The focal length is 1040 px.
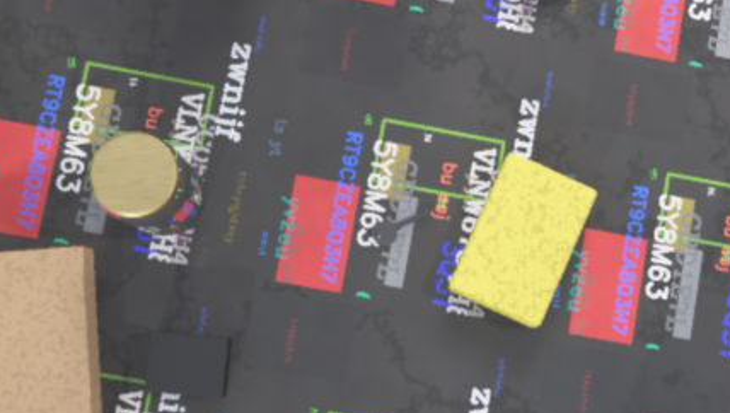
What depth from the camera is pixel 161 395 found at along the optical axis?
2.616 ft

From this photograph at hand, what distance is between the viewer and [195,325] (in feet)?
2.64

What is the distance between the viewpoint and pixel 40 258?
0.78 metres

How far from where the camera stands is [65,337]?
772 millimetres

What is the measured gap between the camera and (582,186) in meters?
0.79

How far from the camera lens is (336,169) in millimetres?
818

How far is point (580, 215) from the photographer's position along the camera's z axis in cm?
78.2
